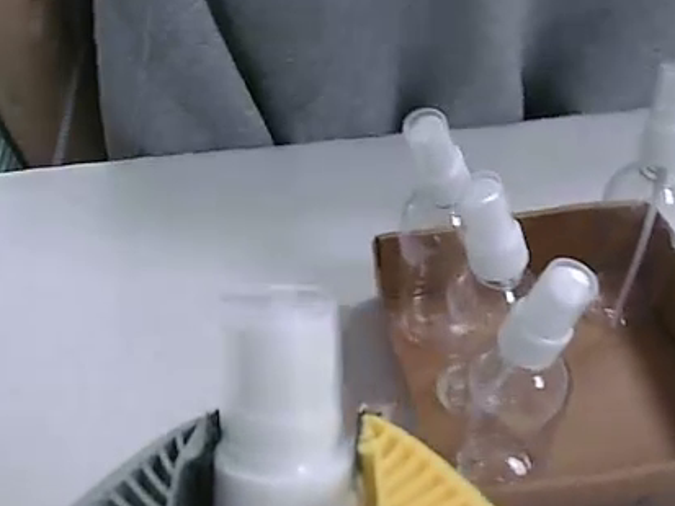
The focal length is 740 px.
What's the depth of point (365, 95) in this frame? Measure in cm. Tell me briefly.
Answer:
Depth: 50.8 centimeters.
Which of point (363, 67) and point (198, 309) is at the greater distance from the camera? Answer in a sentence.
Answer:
Point (363, 67) lies farther out.
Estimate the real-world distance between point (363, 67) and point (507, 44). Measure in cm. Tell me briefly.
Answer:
Close to 9.4 centimeters.
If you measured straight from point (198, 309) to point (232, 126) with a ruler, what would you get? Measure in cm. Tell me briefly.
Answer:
Approximately 15.6 centimeters.
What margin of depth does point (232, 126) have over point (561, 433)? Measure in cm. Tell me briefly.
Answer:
Approximately 15.9 centimeters.
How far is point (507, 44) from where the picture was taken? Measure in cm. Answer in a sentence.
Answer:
Its depth is about 49.6 centimeters.
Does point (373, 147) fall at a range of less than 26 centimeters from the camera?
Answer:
no
